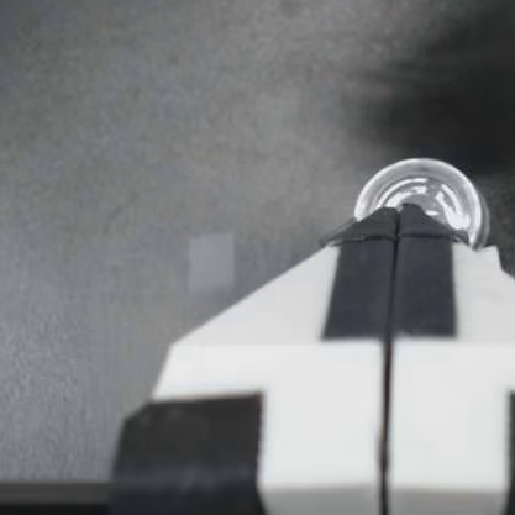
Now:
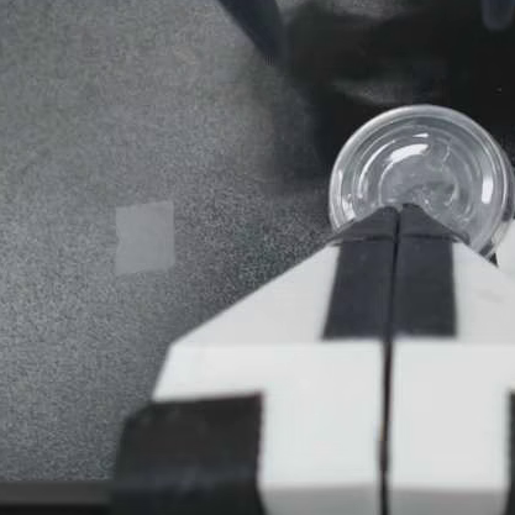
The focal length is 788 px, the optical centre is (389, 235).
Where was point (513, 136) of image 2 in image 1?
[492, 187]
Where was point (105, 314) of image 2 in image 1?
[177, 319]
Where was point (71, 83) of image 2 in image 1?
[154, 145]
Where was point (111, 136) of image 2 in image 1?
[185, 185]
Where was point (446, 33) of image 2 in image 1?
[443, 111]
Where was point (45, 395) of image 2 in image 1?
[128, 381]
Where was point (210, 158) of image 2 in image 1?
[262, 202]
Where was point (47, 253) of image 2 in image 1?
[133, 273]
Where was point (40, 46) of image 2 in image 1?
[131, 117]
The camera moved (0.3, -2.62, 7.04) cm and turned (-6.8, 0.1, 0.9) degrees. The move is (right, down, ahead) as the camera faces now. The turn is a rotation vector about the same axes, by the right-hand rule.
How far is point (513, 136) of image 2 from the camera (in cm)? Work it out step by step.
Same point in image 1: (492, 187)
Lens distortion: small
Corrected for the turn = (492, 187) rotated by (6.8, -0.1, -0.9) degrees = (491, 90)
Disparity in y = 90 − 136 = -46 px
Pixels from centre = 90 − 235 = -145 px
Depth = (focal length × move down − pixels from centre × move ahead) ÷ disparity = (788 × (-2.62) − (-145) × 7.04) ÷ (-46) = (-2064.56 − (-1020.8)) ÷ (-46) = -1043.76 ÷ (-46) = 22.7 cm
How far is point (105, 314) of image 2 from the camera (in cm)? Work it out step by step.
Same point in image 1: (177, 319)
Lens distortion: small
Corrected for the turn = (177, 319) rotated by (6.8, -0.1, -0.9) degrees = (177, 228)
Disparity in y = 228 − 314 = -86 px
Pixels from centre = 228 − 235 = -7 px
Depth = (focal length × move down − pixels from centre × move ahead) ÷ disparity = (788 × (-2.62) − (-7) × 7.04) ÷ (-86) = (-2064.56 − (-49.28)) ÷ (-86) = -2015.28 ÷ (-86) = 23.4 cm
